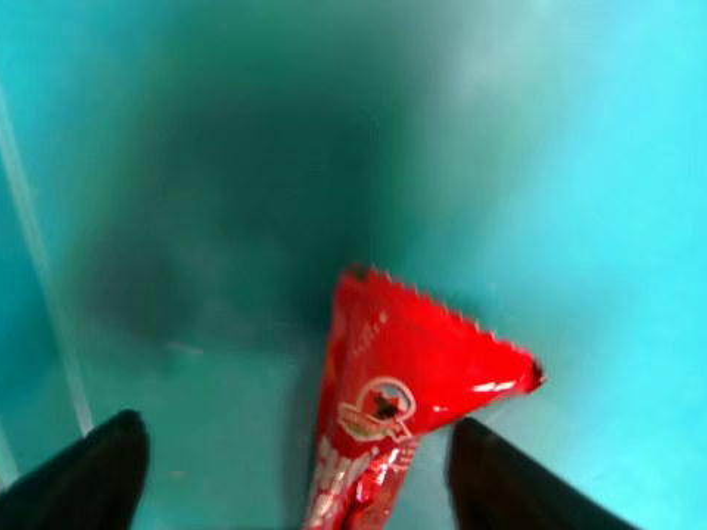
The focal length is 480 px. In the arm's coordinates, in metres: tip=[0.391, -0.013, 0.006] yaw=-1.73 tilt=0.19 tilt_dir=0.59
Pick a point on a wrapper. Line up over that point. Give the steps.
Wrapper: at (399, 390)
Spot straight below the gripper: (303, 396)
Gap right in the picture: about 0.018 m
Gap up in the picture: about 0.019 m
Picture right, in the arm's axes = (cos(yaw), sin(yaw)) = (cos(-1.73), sin(-1.73)) = (-0.159, -0.987)
Picture up, in the arm's axes = (-sin(yaw), cos(yaw)) = (0.987, -0.159)
Move = gap right * picture right + gap up * picture up = 0.018 * (-0.159, -0.987) + 0.019 * (0.987, -0.159) = (0.016, -0.021) m
Target = tip + move = (0.391, -0.013) + (0.016, -0.021) = (0.407, -0.034) m
Length of the move = sqrt(0.016^2 + (-0.021)^2) = 0.026 m
Lined up to begin with (within 0.02 m)? 0.026 >= 0.02, so no
